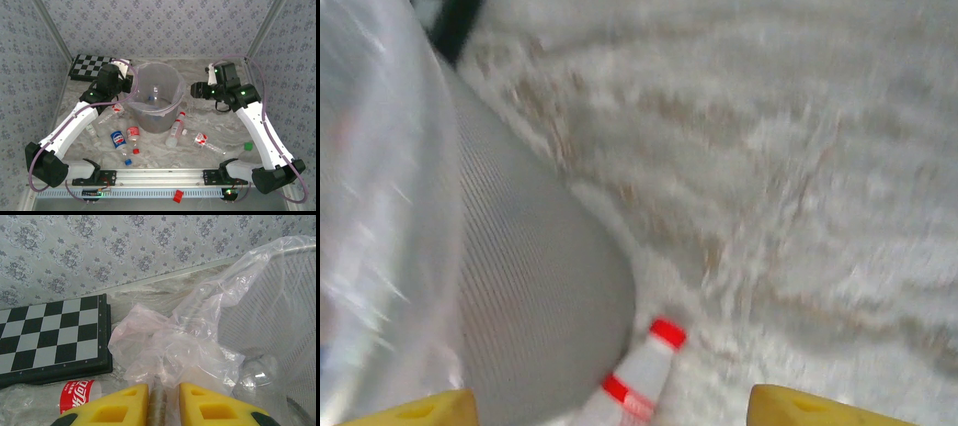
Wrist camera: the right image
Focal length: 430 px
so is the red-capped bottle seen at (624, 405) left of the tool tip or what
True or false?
False.

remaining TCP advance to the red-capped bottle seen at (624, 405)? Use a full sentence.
Moving straight along its axis, the tool tip reaches the level of the red-capped bottle seen at (624, 405) after 17.0 cm.

